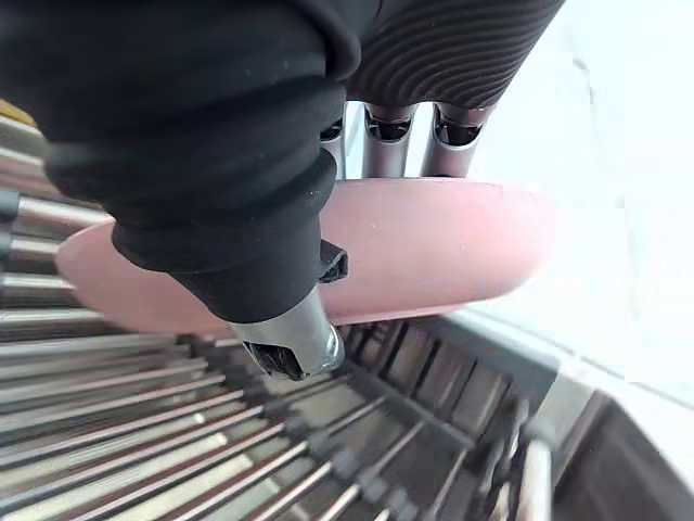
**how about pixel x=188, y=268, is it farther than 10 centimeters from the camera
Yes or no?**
No

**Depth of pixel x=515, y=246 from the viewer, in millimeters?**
124 millimeters

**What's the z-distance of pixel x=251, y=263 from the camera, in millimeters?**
63 millimeters

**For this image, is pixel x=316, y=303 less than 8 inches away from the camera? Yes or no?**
Yes

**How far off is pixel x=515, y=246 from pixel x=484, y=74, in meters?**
0.069 meters

